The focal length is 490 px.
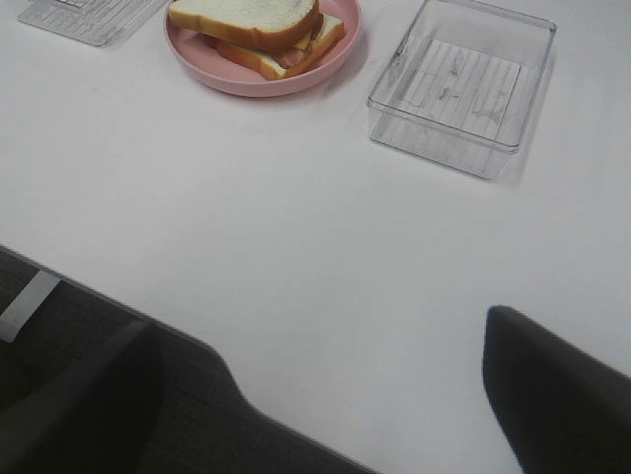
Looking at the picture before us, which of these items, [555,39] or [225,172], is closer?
[225,172]

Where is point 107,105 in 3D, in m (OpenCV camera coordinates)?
(-0.202, -0.111, 0.485)

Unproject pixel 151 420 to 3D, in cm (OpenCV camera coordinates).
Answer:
(-3.7, 4.5, 11.1)

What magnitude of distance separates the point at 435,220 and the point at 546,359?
1.091 ft

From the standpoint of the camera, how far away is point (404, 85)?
50.9 centimetres

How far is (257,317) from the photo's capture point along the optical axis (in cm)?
36.7

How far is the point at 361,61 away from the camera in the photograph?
0.529 meters

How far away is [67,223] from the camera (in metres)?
0.408

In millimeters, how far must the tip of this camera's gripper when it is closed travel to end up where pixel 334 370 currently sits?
239

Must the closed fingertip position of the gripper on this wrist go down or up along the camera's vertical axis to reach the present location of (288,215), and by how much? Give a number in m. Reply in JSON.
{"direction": "up", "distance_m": 0.034}

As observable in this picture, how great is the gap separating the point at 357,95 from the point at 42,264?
0.322 meters

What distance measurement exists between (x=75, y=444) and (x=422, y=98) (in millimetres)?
472

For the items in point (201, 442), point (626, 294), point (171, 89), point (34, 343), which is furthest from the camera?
point (34, 343)

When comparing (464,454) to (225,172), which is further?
(225,172)

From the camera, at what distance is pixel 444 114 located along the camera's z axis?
48.7cm

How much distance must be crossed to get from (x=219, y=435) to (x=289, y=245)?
874mm

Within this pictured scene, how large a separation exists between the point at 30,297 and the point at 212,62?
1.033 meters

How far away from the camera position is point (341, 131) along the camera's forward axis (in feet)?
1.551

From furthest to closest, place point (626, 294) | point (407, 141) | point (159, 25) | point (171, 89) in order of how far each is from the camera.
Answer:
point (159, 25) → point (171, 89) → point (407, 141) → point (626, 294)

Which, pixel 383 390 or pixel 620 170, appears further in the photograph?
pixel 620 170

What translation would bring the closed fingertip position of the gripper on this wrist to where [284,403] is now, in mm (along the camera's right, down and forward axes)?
(-21, 93, 214)

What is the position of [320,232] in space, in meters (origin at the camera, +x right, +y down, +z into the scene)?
(0.005, 0.011, 0.409)

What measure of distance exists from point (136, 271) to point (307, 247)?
0.135 m

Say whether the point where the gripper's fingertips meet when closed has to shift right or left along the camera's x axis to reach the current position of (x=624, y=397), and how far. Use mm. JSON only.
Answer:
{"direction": "right", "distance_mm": 49}

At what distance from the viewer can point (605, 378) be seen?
0.278ft

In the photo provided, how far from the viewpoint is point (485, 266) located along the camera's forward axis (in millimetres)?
395

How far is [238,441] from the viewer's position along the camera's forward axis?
43.49 inches
